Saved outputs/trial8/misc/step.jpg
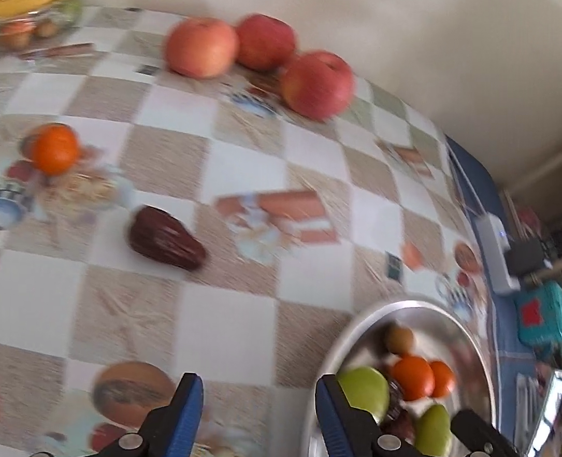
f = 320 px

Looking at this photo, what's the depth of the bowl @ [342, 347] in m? 0.188
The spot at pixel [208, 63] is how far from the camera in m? 0.278
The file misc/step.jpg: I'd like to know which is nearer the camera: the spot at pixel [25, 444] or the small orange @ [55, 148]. spot at pixel [25, 444]
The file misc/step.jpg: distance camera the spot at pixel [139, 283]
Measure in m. 0.185
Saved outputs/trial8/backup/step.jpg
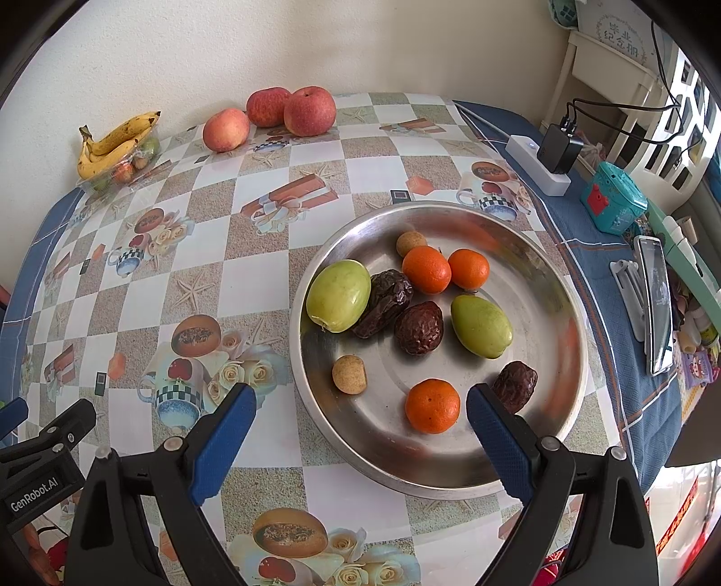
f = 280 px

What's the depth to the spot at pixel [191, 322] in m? 0.215
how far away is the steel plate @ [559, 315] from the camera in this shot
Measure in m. 0.195
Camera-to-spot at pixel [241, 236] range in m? 0.256
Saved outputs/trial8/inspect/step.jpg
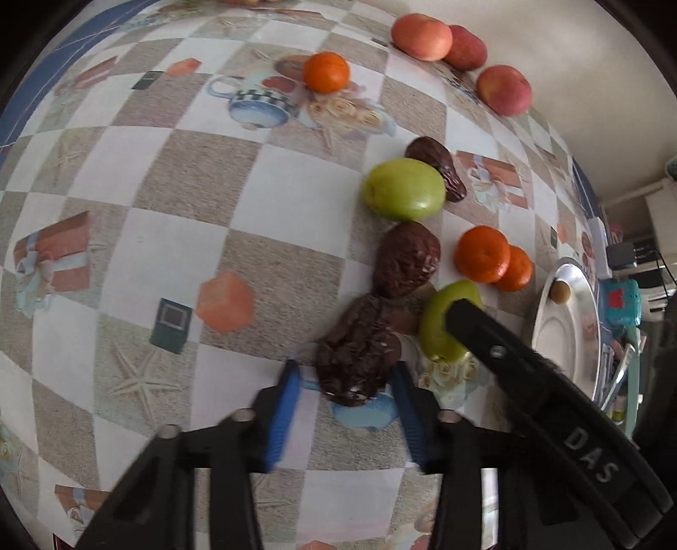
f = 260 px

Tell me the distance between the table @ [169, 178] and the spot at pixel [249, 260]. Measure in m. 0.074
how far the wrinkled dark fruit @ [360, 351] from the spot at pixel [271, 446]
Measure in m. 0.063
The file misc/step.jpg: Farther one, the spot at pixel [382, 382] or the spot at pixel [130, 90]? spot at pixel [130, 90]
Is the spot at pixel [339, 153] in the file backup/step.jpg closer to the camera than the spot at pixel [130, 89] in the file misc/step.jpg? No
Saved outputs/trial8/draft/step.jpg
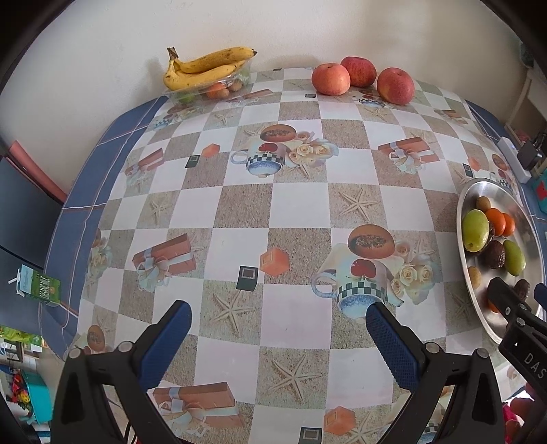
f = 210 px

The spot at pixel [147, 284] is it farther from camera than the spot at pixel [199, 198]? No
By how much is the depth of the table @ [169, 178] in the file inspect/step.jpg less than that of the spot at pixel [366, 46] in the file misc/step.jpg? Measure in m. 0.298
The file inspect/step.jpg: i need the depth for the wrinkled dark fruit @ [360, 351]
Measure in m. 0.120
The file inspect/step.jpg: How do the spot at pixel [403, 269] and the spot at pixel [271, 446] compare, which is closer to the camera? spot at pixel [271, 446]
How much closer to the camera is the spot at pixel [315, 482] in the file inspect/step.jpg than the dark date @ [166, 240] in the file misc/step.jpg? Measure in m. 0.055
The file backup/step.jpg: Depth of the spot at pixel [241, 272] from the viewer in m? 0.237
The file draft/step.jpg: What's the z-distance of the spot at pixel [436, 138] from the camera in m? 0.245
